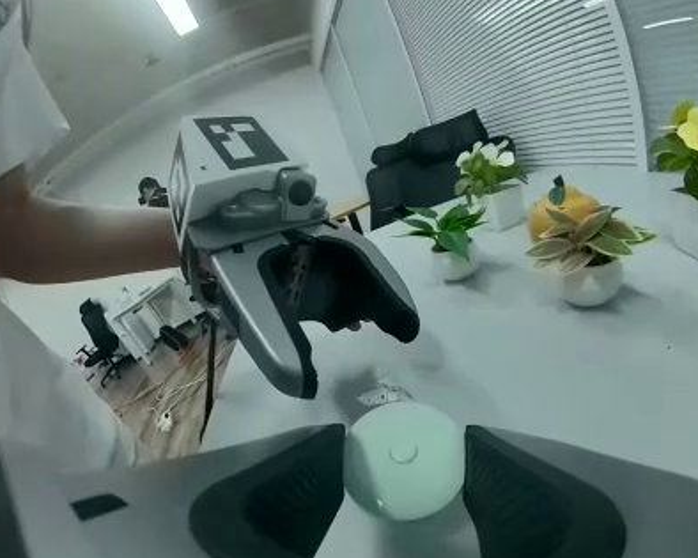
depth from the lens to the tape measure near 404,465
8.8 centimeters.
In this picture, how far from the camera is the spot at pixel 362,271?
18.5 centimeters.
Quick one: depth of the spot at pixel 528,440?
6.2 centimeters.
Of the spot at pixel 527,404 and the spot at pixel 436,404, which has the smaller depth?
The spot at pixel 527,404.
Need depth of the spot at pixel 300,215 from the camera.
19.2 centimeters.
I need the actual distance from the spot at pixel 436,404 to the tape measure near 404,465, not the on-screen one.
9.0 centimeters.
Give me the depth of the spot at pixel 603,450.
8.2 centimeters.
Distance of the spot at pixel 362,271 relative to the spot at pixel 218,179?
10.6 centimeters.
